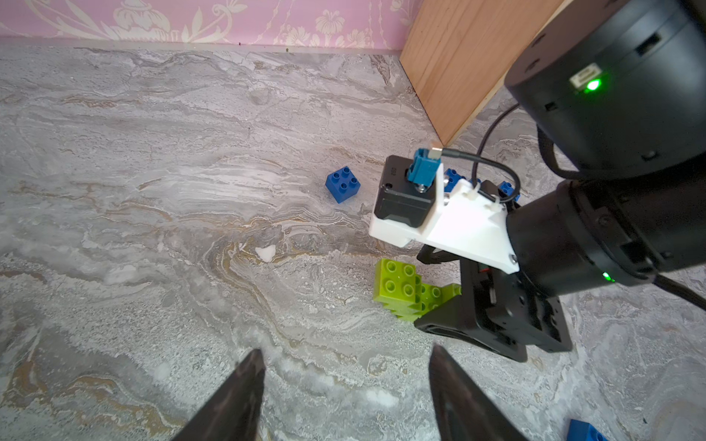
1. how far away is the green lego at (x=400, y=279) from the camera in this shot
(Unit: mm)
221 mm.
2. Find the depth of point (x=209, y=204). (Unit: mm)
279 mm.
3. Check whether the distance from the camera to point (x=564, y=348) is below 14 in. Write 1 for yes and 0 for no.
1
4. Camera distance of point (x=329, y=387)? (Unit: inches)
9.4 in.
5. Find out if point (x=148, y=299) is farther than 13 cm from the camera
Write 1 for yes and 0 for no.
1
